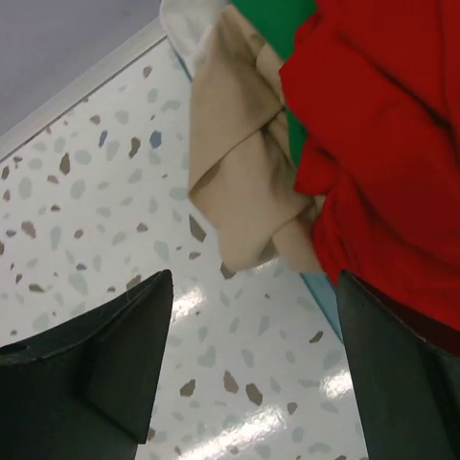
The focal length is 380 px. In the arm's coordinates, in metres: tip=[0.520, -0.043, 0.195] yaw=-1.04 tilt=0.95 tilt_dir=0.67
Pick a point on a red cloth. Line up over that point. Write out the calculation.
Red cloth: at (423, 100)
Where the gripper would land: (296, 270)
Offset right in the image ≈ 0.072 m
Offset up in the image ≈ 0.079 m
Image right, in the arm's axes = (cos(yaw), sin(yaw)) = (cos(-1.04), sin(-1.04)) = (0.506, -0.862)
Image up, in the arm's axes = (-sin(yaw), cos(yaw)) = (0.862, 0.506)
Move = offset right × image right + offset up × image up = 0.072 × (0.506, -0.862) + 0.079 × (0.862, 0.506) = (0.105, -0.022) m
Target = tip + move = (0.520, -0.043) + (0.105, -0.022) = (0.625, -0.065) m
Distance to move = √(0.105² + (-0.022)²) = 0.107 m
Lined up already (within 0.02 m)? 0.107 ≥ 0.02, so no
